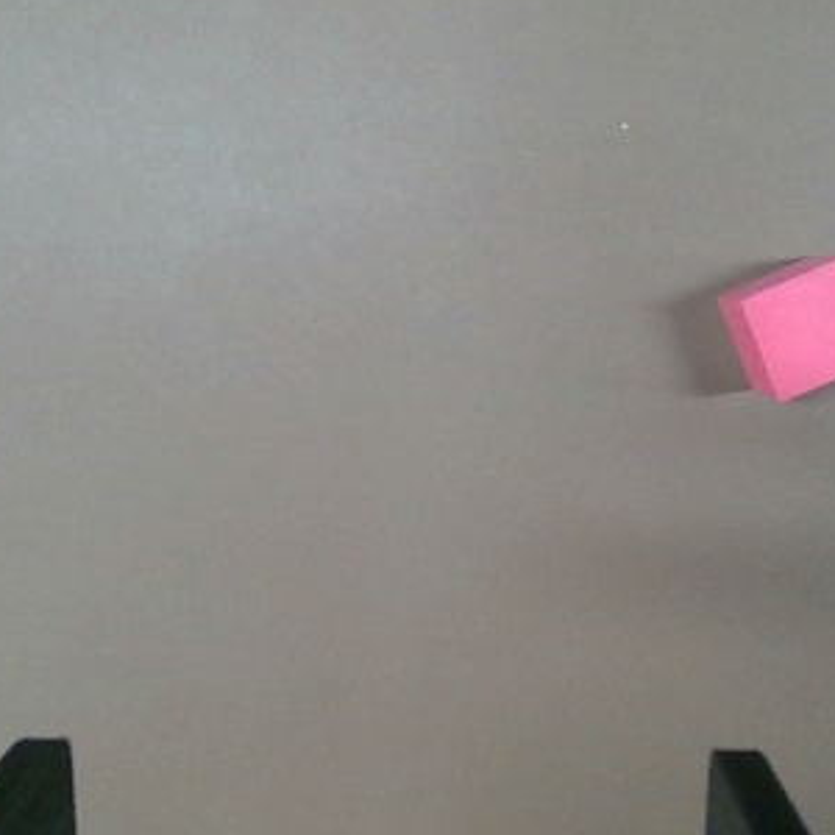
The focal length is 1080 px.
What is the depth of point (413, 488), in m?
0.650
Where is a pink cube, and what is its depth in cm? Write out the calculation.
Pixel: (800, 327)
Endpoints: (778, 272), (824, 386)
Size in pixels = √((824 − 778)² + (386 − 272)²) = 123 px
True size ≈ 6.5 cm
Distance from the camera = focal length × true size ÷ size in pixels = 1080 × 6.5 ÷ 123 = 57.1 cm
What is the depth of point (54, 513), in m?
0.661
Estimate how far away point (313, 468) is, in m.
0.651
